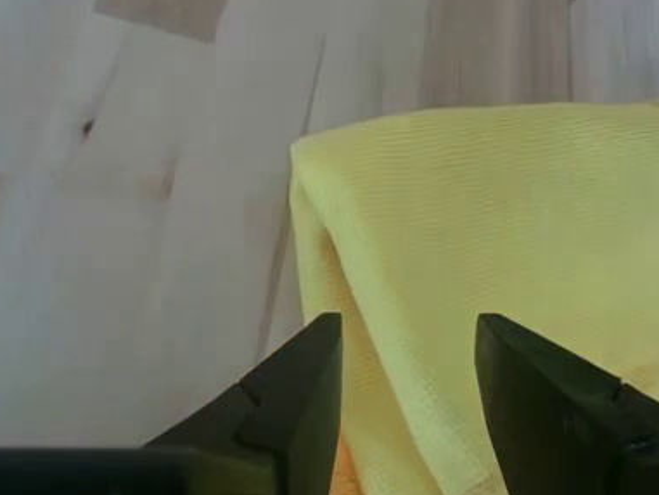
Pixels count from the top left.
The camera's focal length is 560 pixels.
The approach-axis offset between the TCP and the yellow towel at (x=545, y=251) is 9.9 cm.
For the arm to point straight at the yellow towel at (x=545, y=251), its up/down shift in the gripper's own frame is 2.3 cm down.
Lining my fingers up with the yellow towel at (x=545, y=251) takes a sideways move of 6.0 cm to the right.
